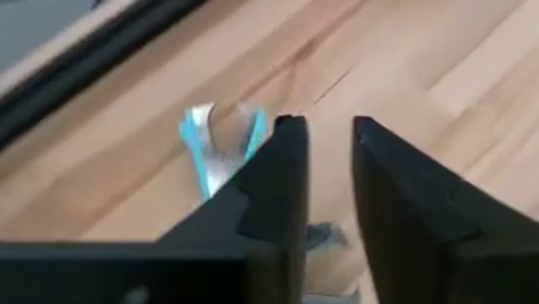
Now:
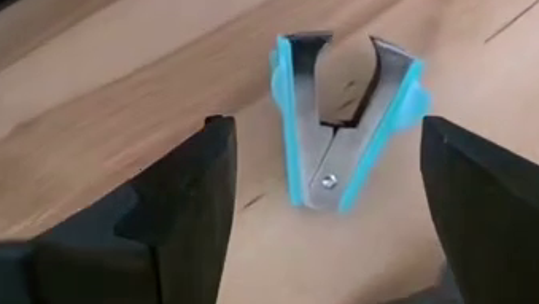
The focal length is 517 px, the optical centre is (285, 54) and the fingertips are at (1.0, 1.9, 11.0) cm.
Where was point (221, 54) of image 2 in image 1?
[162, 129]
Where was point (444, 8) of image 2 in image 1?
[291, 84]
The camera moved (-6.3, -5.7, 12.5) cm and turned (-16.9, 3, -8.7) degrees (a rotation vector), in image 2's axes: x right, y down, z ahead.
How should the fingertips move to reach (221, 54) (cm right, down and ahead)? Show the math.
In image 1: (162, 129)
Lens distortion: small
With the camera's turn undone = (162, 129) rotated by (16.9, -3, 8.7) degrees = (134, -46)
Disparity in y = -46 - 54 = -100 px
Pixels from centre = -46 - 54 = -100 px
Depth = (focal length × move down - pixels from centre × move ahead) / disparity = (517 × (-5.7) - (-100) × 12.5) / (-100) = (-2946.9 - (-1250)) / (-100) = -1696.9 / (-100) = 17.0 cm
Right of the camera = (x - centre x) × depth / focal length = (221 - 285) × 17.0 / 517 = -2.1 cm
Down from the camera = (y - centre y) × depth / focal length = (54 - 54) × 17.0 / 517 = 0.0 cm
From the fingertips = (right, down, depth) - fingertips = (-2.1, 0.0, 17.0) - (1.0, 1.9, 11.0) = (-3.1, -1.9, 6.0) cm
Would closing now pinch that exact spot? no
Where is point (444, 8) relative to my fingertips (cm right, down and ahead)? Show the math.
In image 1: (291, 84)
Lens distortion: small
With the camera's turn undone = (291, 84) rotated by (16.9, -3, 8.7) degrees = (271, -72)
Disparity in x = 271 - 444 = -173 px
Pixels from centre = 271 - 285 = -14 px
Depth = (focal length × move right - pixels from centre × move ahead) / disparity = (517 × (-6.3) - (-14) × 12.5) / (-173) = (-3257.1 - (-175)) / (-173) = -3082.1 / (-173) = 17.8 cm
Right of the camera = (x - centre x) × depth / focal length = (444 - 285) × 17.8 / 517 = 5.5 cm
Down from the camera = (y - centre y) × depth / focal length = (8 - 54) × 17.8 / 517 = -1.6 cm
From the fingertips = (right, down, depth) - fingertips = (5.5, -1.6, 17.8) - (1.0, 1.9, 11.0) = (4.5, -3.5, 6.8) cm
Would closing now pinch that exact spot? no
